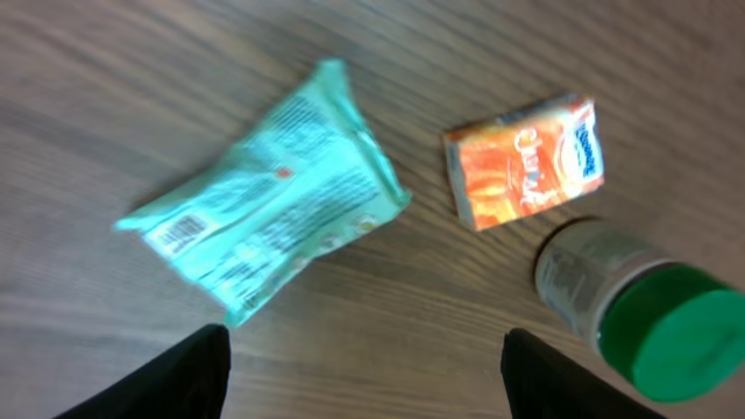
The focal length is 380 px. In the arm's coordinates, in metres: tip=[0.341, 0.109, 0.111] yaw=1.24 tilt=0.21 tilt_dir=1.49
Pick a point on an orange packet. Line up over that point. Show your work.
Orange packet: at (526, 155)
Spot straight below the gripper: (329, 209)
Error right in the picture ≈ 0.099 m
Error up in the picture ≈ 0.023 m
Picture right, in the arm's axes = (cos(yaw), sin(yaw)) = (cos(1.24), sin(1.24)) = (0.325, 0.946)
Picture up, in the arm's axes = (-sin(yaw), cos(yaw)) = (-0.946, 0.325)
Move = error right * picture right + error up * picture up = 0.099 * (0.325, 0.946) + 0.023 * (-0.946, 0.325) = (0.010, 0.101) m
New position = tip + move = (0.341, 0.109) + (0.010, 0.101) = (0.351, 0.210) m
Length of the move = sqrt(0.010^2 + 0.101^2) = 0.101 m
Lined up already (within 0.02 m)? 0.101 >= 0.02, so no
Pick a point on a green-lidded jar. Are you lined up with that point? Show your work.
Green-lidded jar: at (650, 310)
Spot straight below the gripper: (329, 209)
Error right in the picture ≈ 0.139 m
Error up in the picture ≈ -0.039 m
Picture right, in the arm's axes = (cos(yaw), sin(yaw)) = (cos(1.24), sin(1.24)) = (0.325, 0.946)
Picture up, in the arm's axes = (-sin(yaw), cos(yaw)) = (-0.946, 0.325)
Move = error right * picture right + error up * picture up = 0.139 * (0.325, 0.946) + (-0.039) * (-0.946, 0.325) = (0.082, 0.119) m
New position = tip + move = (0.341, 0.109) + (0.082, 0.119) = (0.423, 0.228) m
Length of the move = sqrt(0.082^2 + 0.119^2) = 0.145 m
Lined up (within 0.02 m)? 0.145 >= 0.02, so no
